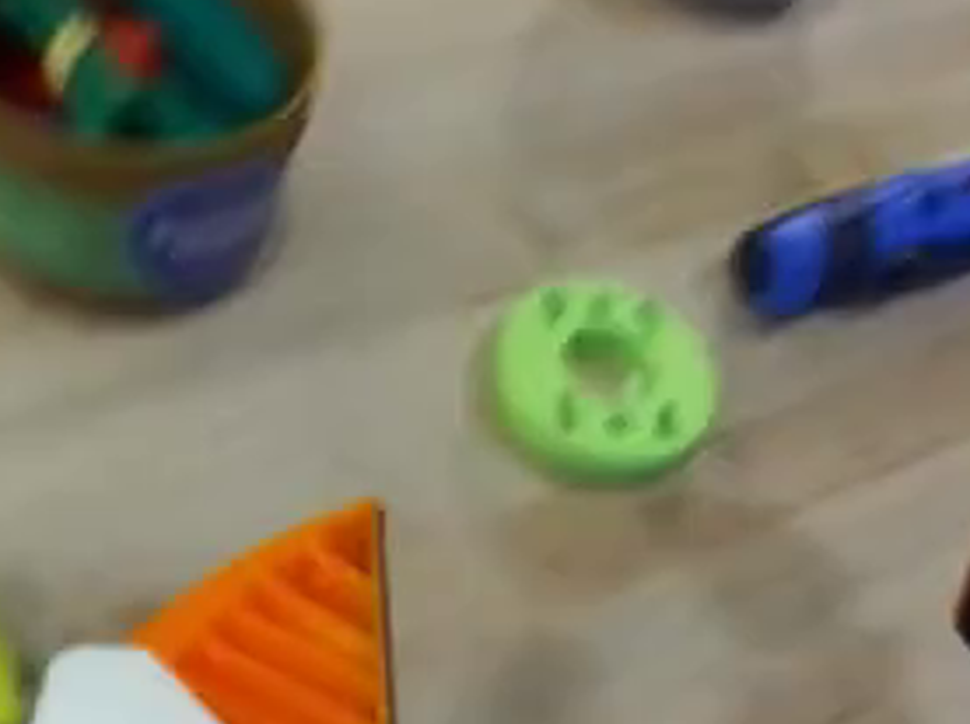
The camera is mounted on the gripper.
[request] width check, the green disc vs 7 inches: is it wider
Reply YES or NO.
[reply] NO
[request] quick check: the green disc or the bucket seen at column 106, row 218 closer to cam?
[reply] The bucket, it seems.
